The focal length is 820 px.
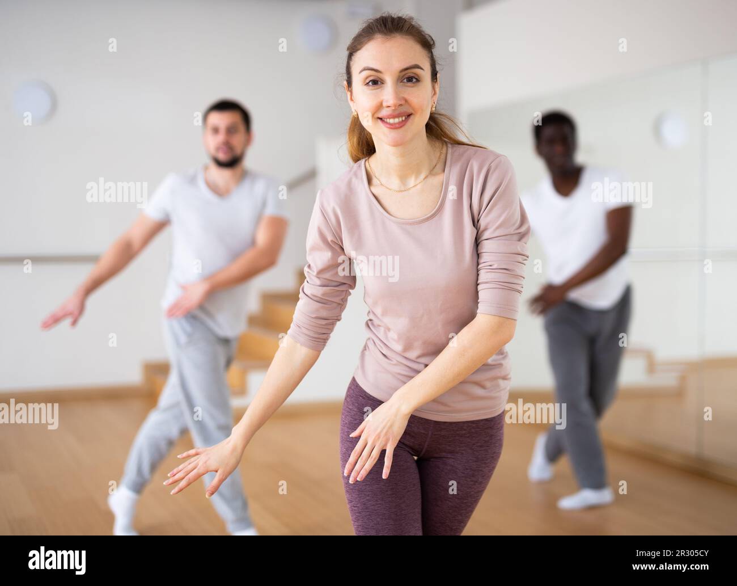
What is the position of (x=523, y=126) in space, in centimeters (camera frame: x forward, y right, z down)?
(489, 93, -100)

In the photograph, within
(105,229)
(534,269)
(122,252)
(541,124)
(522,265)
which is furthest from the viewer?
(105,229)

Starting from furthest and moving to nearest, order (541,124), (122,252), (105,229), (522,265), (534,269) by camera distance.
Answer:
(105,229), (534,269), (541,124), (122,252), (522,265)

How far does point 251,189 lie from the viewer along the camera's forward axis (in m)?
2.99

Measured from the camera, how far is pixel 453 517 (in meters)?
1.69

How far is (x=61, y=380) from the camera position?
577cm

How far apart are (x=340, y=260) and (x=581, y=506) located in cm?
224

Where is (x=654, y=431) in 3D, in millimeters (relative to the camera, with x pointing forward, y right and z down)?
(4121, 1444, 698)

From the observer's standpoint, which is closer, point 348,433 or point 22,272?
point 348,433

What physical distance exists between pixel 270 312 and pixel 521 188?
2.16 metres

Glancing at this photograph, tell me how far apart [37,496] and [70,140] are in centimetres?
301

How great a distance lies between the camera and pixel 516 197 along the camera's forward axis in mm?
1520

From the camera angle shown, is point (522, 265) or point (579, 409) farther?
point (579, 409)

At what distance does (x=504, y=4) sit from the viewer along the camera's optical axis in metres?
5.01

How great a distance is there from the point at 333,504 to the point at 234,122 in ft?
5.30

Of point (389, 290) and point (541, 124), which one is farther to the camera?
point (541, 124)

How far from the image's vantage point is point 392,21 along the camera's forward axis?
1.54 metres

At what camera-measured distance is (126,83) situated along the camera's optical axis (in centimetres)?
586

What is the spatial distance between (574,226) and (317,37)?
3444mm

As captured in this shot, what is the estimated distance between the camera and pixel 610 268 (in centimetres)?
344

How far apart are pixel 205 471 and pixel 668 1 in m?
3.33

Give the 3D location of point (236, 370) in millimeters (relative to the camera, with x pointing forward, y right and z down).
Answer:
(5242, -850, 495)

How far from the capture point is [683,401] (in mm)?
3938
